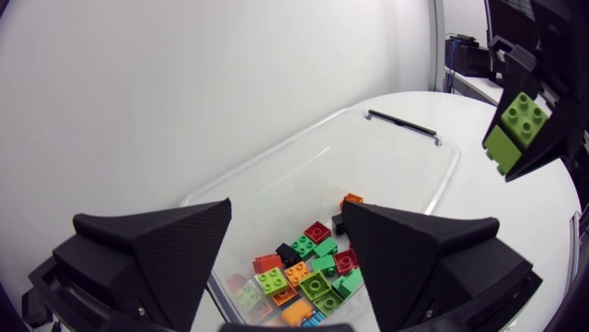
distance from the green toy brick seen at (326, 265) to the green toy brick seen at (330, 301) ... 2 inches
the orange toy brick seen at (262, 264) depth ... 10 inches
